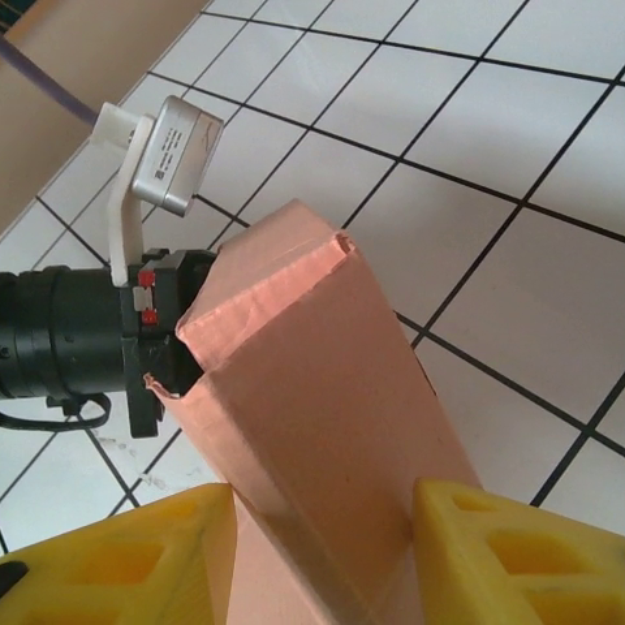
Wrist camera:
Along the tool axis, the paper box at 311,378 sits beyond the tool tip by 6 mm.
To aim the arm at the paper box at 311,378, jog it 2 mm to the left and 24 mm up.
